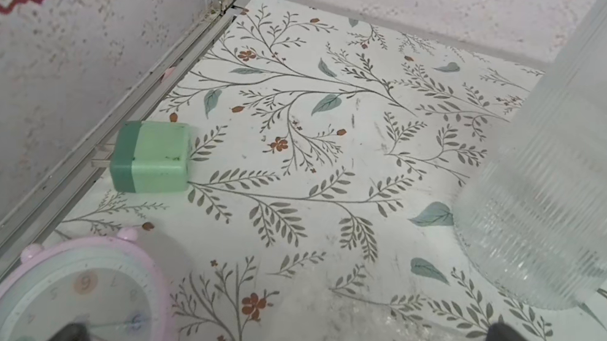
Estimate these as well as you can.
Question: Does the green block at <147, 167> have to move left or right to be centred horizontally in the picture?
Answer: right

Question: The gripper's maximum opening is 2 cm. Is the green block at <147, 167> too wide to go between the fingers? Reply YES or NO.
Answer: YES

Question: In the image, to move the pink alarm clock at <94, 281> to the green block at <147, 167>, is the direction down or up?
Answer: up

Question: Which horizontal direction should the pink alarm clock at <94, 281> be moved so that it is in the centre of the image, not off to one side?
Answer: right

